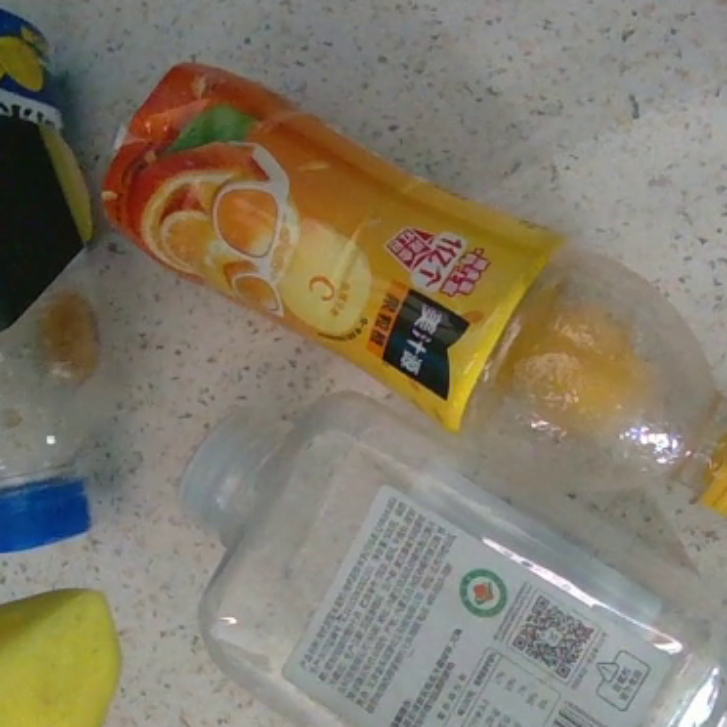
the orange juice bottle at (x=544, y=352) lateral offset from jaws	14 millimeters right
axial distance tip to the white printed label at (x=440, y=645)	73 millimeters
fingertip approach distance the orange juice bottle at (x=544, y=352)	97 millimeters
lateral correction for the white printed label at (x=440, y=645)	left
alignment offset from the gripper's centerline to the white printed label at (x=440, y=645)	12 millimeters left / 84 millimeters down
